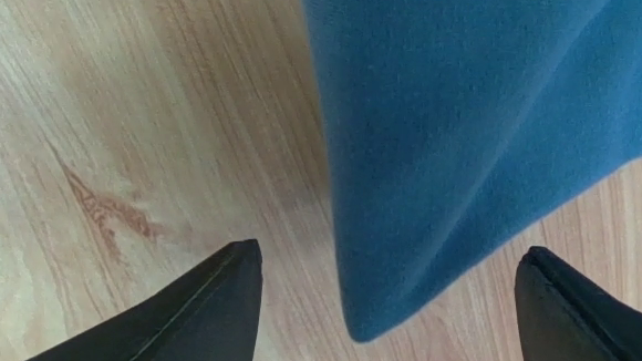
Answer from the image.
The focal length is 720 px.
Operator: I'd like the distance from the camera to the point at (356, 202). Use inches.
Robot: approximately 5.6 inches
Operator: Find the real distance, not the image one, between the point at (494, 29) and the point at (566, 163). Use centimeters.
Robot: approximately 5.0 centimeters
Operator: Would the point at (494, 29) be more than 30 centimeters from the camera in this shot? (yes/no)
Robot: no
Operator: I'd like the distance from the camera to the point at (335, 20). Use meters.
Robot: approximately 0.125 meters
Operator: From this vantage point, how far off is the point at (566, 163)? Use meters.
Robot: approximately 0.164 meters
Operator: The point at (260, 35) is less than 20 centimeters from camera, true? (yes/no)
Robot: yes
